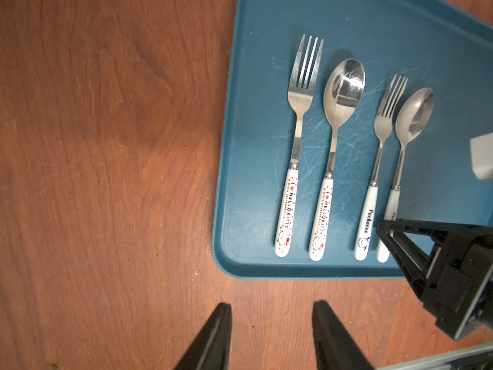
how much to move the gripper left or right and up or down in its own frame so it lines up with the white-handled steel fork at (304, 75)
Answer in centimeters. Shift 2.4 centimeters to the right and 8.7 centimeters up.
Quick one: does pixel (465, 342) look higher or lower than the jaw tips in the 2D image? In the 2D image, pixel (465, 342) appears lower than the jaw tips.
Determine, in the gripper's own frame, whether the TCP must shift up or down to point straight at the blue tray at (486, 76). In gripper coordinates, the vertical direction toward the blue tray at (486, 76) is up.
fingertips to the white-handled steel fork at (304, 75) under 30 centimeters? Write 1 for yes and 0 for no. 1
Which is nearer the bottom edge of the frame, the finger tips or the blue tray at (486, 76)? The finger tips are nearer the bottom of the frame than the blue tray at (486, 76).
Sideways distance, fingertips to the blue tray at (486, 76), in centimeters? It comes to 23.9 centimeters to the right.
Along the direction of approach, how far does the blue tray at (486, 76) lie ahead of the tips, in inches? 7.8 inches in the pointing direction.
